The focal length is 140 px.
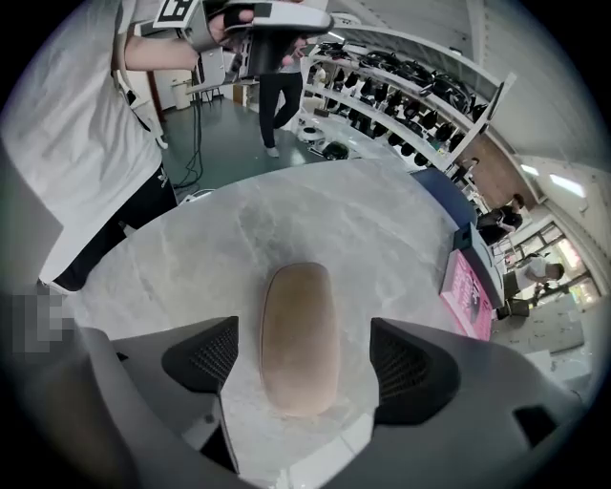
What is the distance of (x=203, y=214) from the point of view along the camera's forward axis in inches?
8.05

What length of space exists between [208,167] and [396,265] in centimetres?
182.6

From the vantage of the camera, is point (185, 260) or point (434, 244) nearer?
point (185, 260)

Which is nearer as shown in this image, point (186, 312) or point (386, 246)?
point (186, 312)

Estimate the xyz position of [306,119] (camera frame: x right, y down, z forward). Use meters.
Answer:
(0.088, -1.865, 1.684)

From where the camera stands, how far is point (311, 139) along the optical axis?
69.53 inches

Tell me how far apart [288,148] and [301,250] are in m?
1.974

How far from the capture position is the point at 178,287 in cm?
15.1

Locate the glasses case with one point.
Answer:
(299, 338)

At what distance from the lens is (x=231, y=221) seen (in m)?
0.209

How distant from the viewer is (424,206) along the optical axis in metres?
0.356

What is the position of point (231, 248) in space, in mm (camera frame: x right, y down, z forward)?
(-97, 1, 190)

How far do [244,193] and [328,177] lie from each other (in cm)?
18.8

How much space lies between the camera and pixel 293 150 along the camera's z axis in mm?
1665

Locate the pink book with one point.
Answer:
[466,291]

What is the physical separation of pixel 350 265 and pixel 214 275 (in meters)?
0.194

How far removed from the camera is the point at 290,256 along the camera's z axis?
0.202m

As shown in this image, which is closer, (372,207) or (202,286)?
(202,286)

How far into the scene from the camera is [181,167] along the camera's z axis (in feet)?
4.047
